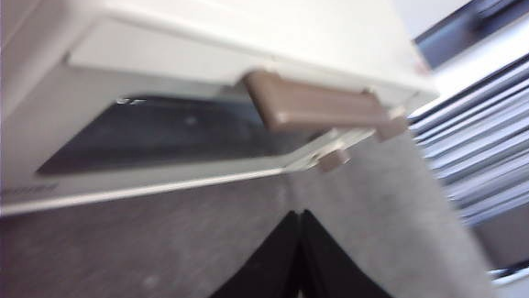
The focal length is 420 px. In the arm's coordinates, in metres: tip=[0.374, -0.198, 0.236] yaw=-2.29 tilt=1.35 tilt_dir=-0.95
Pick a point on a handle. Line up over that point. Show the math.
Handle: at (312, 105)
Going straight down, the gripper lands: below the image
Error right in the image ≈ 0.019 m
Error up in the image ≈ 0.086 m
Image right, in the arm's axes = (cos(yaw), sin(yaw)) = (cos(-2.29), sin(-2.29)) = (-0.659, -0.752)
Image up, in the arm's axes = (-sin(yaw), cos(yaw)) = (0.752, -0.659)
Move = error right × image right + error up × image up = 0.019 × (-0.659, -0.752) + 0.086 × (0.752, -0.659) = (0.052, -0.071) m
Target = tip + move = (0.374, -0.198) + (0.052, -0.071) = (0.426, -0.269) m
Length of the move = √(0.052² + (-0.071)²) = 0.088 m
Already lined up (within 0.02 m)? 0.088 ≥ 0.02, so no
